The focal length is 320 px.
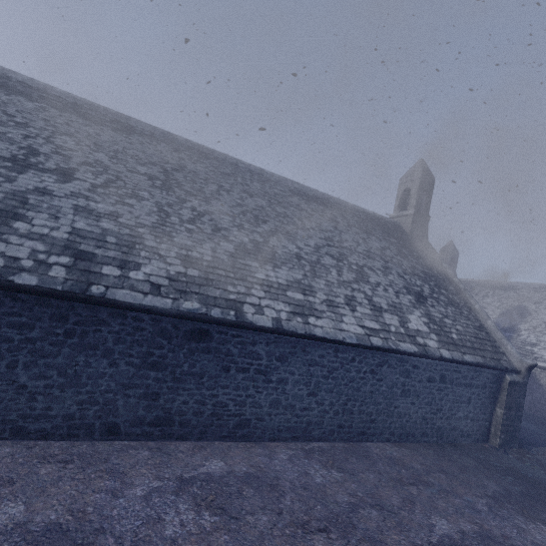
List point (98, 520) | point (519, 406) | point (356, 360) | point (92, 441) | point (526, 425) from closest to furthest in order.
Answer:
point (98, 520)
point (92, 441)
point (356, 360)
point (519, 406)
point (526, 425)

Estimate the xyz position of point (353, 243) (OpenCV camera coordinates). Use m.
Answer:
(3.47, -1.28, 13.34)

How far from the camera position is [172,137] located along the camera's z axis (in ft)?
43.1

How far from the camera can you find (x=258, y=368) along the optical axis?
26.5 ft

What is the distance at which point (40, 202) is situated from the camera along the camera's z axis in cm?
769

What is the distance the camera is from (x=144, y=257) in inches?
310

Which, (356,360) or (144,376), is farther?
(356,360)

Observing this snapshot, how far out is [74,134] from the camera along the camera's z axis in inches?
413

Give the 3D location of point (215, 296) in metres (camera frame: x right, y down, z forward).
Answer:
(-1.39, 0.58, 7.93)

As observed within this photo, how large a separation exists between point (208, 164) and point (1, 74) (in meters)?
7.04

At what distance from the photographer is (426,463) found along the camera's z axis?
8.85 meters

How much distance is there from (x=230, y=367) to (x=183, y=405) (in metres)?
1.30

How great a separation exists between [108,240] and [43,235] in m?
1.21

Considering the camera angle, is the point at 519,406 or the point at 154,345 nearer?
the point at 154,345

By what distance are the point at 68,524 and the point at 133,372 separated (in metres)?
2.72

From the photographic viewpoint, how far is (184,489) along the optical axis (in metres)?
5.87

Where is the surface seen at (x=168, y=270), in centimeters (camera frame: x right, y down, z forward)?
(-250, -8, 790)

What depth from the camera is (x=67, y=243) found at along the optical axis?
7216 millimetres

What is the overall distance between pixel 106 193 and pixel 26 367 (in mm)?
4720

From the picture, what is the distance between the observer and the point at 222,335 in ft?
25.3

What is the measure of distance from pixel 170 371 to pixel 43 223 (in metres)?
4.29

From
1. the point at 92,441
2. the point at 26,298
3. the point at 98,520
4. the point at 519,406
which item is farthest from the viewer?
the point at 519,406

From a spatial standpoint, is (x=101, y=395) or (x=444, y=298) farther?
(x=444, y=298)
